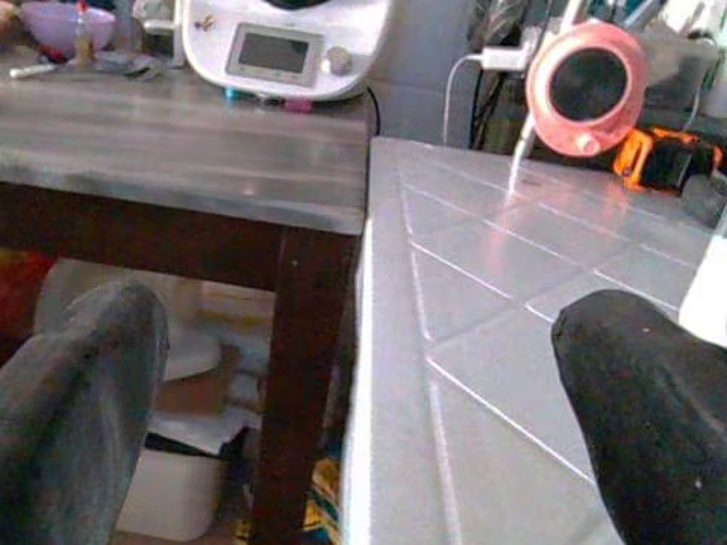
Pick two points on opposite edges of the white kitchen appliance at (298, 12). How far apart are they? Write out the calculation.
Real size ≈ 27.3 cm
Opposite edges: (185, 12), (390, 12)
Apparent size = 390 - 185 = 205 px
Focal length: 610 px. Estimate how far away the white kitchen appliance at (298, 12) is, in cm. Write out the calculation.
Depth = focal length · real size / apparent size = 610 · 27.3 / 205 = 81.2 cm
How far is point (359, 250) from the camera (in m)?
0.461
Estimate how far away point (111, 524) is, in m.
0.080
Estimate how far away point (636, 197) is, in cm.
61.5
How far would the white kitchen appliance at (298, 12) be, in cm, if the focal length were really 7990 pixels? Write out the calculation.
Depth = focal length · real size / apparent size = 7990 · 27.3 / 205 = 1064.0 cm
